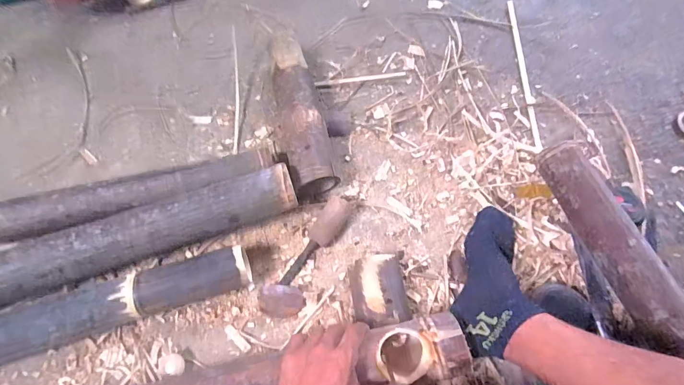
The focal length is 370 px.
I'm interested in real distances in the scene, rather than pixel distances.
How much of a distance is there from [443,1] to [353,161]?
458 mm

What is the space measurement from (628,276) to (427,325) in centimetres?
28.6

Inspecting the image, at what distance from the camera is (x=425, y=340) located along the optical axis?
46.1 cm

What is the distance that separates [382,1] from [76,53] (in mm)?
652

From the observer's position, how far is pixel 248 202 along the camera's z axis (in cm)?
55.5

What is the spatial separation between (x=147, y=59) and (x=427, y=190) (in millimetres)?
618

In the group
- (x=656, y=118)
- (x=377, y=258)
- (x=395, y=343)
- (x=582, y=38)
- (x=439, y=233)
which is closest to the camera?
(x=395, y=343)

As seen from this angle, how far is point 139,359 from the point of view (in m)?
0.544

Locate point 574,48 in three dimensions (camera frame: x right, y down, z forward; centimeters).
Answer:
(48.9, -30.3, 78.9)

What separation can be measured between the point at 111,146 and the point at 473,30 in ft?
2.508

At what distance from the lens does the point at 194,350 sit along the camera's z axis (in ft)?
1.816

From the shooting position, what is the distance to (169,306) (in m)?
0.544

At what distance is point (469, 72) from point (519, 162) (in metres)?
0.215

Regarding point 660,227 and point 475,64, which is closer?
point 660,227

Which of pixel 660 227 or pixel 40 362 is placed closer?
pixel 40 362

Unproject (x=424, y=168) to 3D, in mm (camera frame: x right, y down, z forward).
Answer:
(151, -44, 683)

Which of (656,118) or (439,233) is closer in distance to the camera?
(439,233)

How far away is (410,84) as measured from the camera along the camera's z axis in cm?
75.5

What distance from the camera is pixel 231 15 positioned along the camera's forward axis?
2.665 ft

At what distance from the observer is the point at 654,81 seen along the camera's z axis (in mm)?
753

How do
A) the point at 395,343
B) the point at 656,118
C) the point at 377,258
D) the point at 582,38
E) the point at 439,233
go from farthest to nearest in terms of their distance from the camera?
the point at 582,38, the point at 656,118, the point at 439,233, the point at 377,258, the point at 395,343

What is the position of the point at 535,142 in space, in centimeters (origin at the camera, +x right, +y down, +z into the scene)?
(36.3, -9.4, 70.6)

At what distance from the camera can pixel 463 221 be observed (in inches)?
25.31
